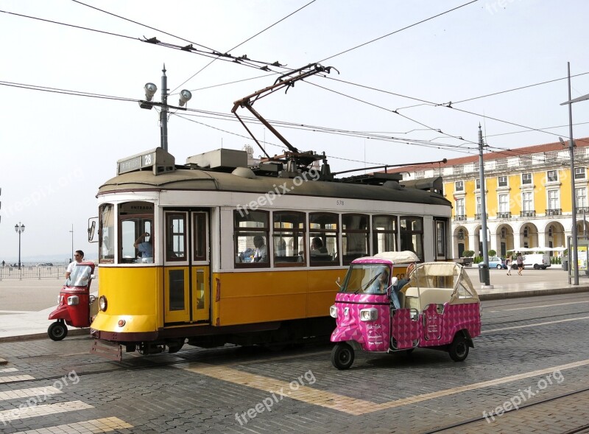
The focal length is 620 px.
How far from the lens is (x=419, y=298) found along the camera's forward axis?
10.4 m

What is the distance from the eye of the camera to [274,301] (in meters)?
11.5

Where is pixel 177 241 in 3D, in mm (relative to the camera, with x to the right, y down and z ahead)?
(-2022, 418, 10648)

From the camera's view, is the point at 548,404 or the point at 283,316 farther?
the point at 283,316

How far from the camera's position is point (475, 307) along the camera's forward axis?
1112 centimetres

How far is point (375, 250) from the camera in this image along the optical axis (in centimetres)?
1330

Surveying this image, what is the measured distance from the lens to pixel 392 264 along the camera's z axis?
1030cm

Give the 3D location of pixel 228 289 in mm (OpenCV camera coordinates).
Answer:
(-1158, 1268, 10867)

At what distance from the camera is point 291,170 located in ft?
42.6

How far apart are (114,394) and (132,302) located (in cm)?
210

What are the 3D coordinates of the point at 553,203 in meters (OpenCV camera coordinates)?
(32.69, -1.77, 78.12)

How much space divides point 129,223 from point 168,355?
9.08ft

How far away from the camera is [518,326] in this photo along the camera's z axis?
15578 mm

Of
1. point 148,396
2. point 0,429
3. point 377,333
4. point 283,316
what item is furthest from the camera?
point 283,316

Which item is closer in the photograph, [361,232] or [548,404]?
[548,404]

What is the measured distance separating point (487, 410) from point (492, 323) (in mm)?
9554

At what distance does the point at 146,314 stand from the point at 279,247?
2850 mm

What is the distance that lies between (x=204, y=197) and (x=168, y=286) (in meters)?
1.66

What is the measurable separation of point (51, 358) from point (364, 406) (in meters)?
6.74

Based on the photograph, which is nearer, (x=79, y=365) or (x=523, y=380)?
(x=523, y=380)

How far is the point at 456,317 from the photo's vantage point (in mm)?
10672

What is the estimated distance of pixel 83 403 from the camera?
7.84m

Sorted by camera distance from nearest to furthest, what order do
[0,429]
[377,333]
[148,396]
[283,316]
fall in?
[0,429] → [148,396] → [377,333] → [283,316]
